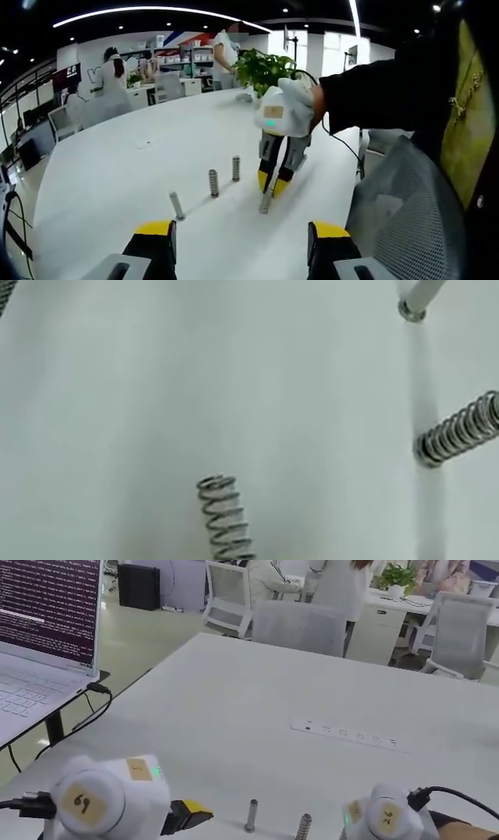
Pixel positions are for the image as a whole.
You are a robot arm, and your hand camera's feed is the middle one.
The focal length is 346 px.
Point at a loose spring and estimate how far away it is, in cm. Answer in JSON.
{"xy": [231, 539], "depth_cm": 13.4}
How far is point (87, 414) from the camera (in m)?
0.149
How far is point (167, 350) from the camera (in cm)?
15.9
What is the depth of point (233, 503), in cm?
13.8
